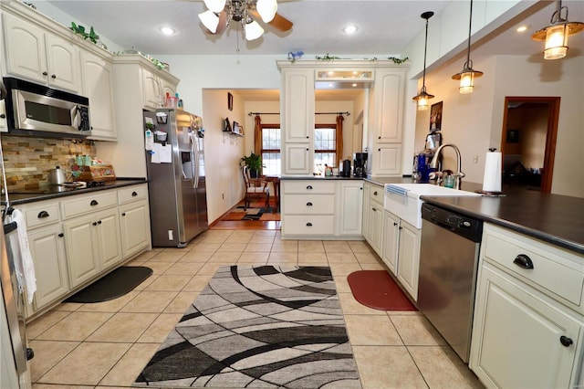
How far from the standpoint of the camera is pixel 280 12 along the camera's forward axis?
2.77 meters

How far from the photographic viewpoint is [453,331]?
1.50 m

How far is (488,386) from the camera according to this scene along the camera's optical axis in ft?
4.05

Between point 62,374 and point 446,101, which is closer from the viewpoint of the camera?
point 62,374

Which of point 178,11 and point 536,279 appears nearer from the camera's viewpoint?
point 536,279

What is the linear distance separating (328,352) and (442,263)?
910 millimetres

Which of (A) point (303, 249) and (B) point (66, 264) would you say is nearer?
(B) point (66, 264)

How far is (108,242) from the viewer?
2592mm

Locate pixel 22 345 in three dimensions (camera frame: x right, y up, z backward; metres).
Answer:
(-1.14, -0.64, -1.08)

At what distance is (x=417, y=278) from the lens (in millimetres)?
1958

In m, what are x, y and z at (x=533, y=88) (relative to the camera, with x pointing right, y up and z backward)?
(3.80, 1.67, -4.03)

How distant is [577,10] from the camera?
2623mm

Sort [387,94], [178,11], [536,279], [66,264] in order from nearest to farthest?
[536,279] → [66,264] → [178,11] → [387,94]

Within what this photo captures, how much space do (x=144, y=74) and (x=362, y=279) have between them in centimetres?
354

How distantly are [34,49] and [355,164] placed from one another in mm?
3682

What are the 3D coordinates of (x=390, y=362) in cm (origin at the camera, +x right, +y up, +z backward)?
(59, -101, -153)

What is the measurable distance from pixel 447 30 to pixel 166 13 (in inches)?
116

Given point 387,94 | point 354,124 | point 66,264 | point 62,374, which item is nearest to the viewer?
point 62,374

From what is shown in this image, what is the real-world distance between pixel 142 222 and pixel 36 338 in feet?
5.20

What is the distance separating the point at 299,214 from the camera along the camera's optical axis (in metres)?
3.71

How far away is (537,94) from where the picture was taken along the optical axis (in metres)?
4.07

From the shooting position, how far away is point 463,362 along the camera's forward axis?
1546 millimetres

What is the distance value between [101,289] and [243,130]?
5588 mm
